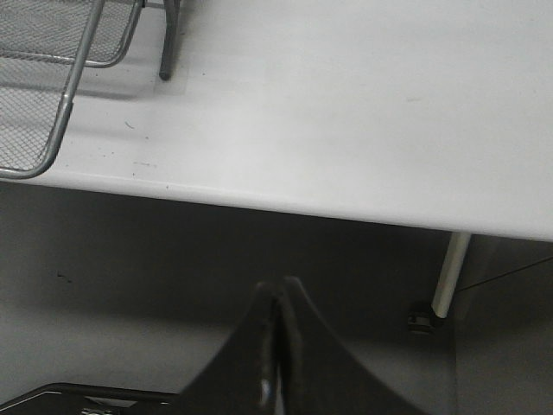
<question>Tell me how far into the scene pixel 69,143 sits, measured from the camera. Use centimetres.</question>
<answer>38.4 centimetres</answer>
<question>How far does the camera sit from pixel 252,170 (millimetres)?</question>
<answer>383 millimetres</answer>
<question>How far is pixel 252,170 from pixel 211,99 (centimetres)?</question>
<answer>8.4 centimetres</answer>
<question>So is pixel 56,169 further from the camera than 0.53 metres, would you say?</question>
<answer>nope</answer>
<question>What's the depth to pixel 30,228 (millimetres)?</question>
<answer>1100 millimetres</answer>
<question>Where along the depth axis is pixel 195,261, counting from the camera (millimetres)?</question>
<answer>1081 millimetres</answer>
